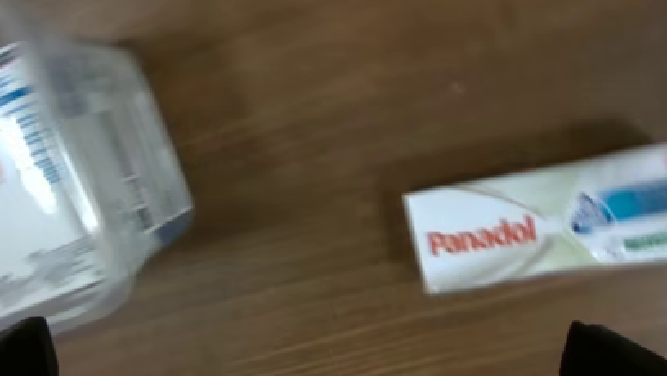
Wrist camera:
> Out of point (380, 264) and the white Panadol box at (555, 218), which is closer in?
the white Panadol box at (555, 218)
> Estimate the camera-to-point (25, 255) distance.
about 23.0 centimetres
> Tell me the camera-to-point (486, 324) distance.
about 28.2 centimetres
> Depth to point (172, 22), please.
about 27.8 centimetres
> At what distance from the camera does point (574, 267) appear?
about 24.1 centimetres
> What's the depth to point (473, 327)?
about 28.3 centimetres
